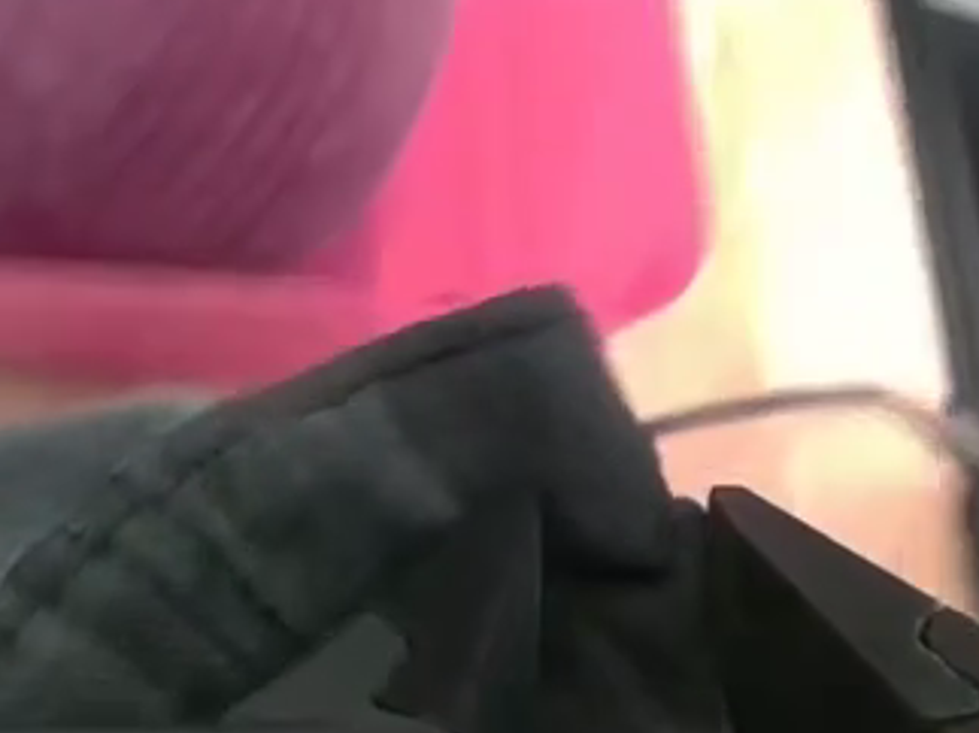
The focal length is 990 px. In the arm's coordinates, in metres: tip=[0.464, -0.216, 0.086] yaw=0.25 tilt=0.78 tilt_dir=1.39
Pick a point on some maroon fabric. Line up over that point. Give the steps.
Maroon fabric: at (4, 34)
Spot straight below the gripper: (626, 538)
Gap right in the image ≈ -0.073 m
Gap up in the image ≈ 0.057 m
Image right, in the arm's axes = (cos(yaw), sin(yaw)) = (cos(0.25), sin(0.25)) = (0.969, 0.247)
Image up, in the arm's axes = (-sin(yaw), cos(yaw)) = (-0.247, 0.969)
Move = gap right · image right + gap up · image up = -0.073 · (0.969, 0.247) + 0.057 · (-0.247, 0.969) = (-0.085, 0.037) m
Goal = tip + move = (0.464, -0.216) + (-0.085, 0.037) = (0.379, -0.179) m
Length of the move = √((-0.085)² + 0.037²) = 0.093 m
Lined up to begin with (within 0.02 m)? 0.093 ≥ 0.02, so no
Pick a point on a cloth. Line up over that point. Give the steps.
Cloth: at (80, 570)
Spot straight below the gripper: (626, 538)
Gap right in the image ≈ -0.056 m
Gap up in the image ≈ -0.006 m
Image right, in the arm's axes = (cos(yaw), sin(yaw)) = (cos(0.25), sin(0.25)) = (0.969, 0.247)
Image up, in the arm's axes = (-sin(yaw), cos(yaw)) = (-0.247, 0.969)
Move = gap right · image right + gap up · image up = -0.056 · (0.969, 0.247) + (-0.006) · (-0.247, 0.969) = (-0.053, -0.020) m
Goal = tip + move = (0.464, -0.216) + (-0.053, -0.020) = (0.411, -0.236) m
Length of the move = √((-0.053)² + (-0.020)²) = 0.057 m
Lined up to begin with (within 0.02 m)? 0.057 ≥ 0.02, so no
